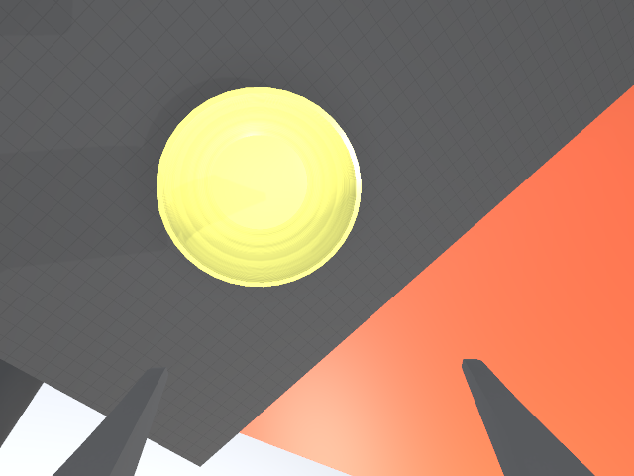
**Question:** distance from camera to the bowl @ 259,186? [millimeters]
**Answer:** Along the camera's viewing axis, the bowl @ 259,186 is 245 mm out.

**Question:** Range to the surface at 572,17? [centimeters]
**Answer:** The depth of the surface at 572,17 is 25.4 cm.

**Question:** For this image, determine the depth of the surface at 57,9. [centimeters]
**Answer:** From the viewpoint of this photo, the surface at 57,9 is 19.5 cm away.

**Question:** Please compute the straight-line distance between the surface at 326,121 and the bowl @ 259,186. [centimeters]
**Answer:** In the real scene, the surface at 326,121 and the bowl @ 259,186 are separated by 6.4 cm, point to point.

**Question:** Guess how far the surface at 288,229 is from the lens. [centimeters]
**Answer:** From where the picture was taken, the surface at 288,229 is about 25.6 cm away.

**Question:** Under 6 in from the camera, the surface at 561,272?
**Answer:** nope

